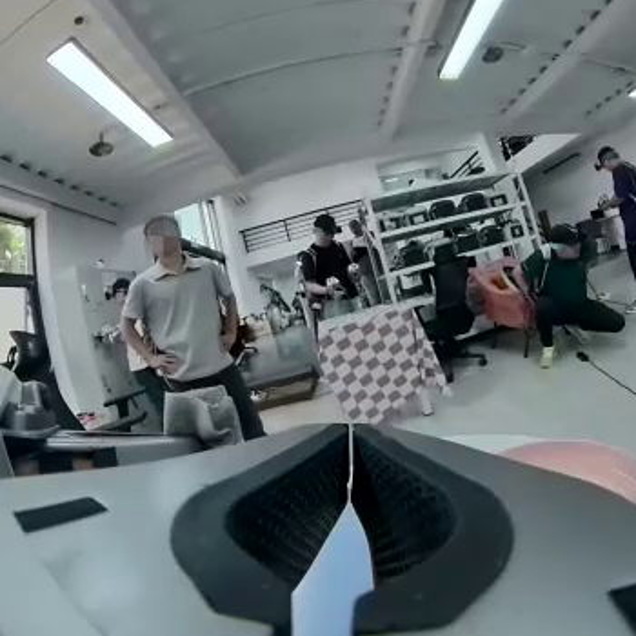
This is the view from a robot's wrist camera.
What's the depth of the cloth near (378, 357) in this frame in feet?
5.4 ft.

Find the true width of the cloth near (378, 357). Use feet.
2.1 ft.

